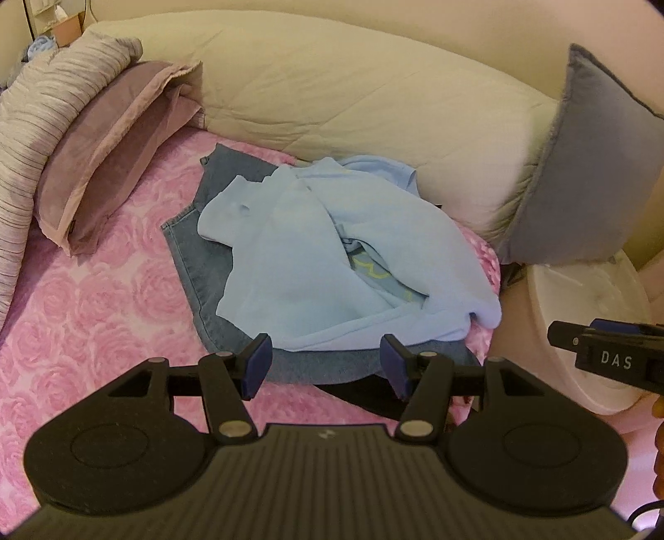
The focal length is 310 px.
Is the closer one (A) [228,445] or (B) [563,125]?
(A) [228,445]

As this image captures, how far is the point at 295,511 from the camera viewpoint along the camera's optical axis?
40mm

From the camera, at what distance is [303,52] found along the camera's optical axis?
1.597 feet

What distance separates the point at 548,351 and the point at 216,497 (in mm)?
625

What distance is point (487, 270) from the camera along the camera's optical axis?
516 mm

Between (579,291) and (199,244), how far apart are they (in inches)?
29.93

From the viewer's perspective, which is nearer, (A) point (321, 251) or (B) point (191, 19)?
(A) point (321, 251)

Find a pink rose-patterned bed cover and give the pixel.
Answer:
[83,316]

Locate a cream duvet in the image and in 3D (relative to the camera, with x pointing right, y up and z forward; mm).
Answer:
[332,96], at (13, 314, 511)

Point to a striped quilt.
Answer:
[37,125]

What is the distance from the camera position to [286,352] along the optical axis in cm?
35.7

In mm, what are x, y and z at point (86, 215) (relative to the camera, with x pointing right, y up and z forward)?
(-467, 101, 472)

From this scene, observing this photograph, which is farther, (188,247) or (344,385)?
(188,247)

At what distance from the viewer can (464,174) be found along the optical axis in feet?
1.67

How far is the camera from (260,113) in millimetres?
578

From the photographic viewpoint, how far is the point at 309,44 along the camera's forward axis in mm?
478

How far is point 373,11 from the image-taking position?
45.6 centimetres

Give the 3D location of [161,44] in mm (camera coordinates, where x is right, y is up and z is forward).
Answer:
(-388, 528, 518)

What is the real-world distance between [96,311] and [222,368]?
1.613 feet

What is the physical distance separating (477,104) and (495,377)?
51.5 cm
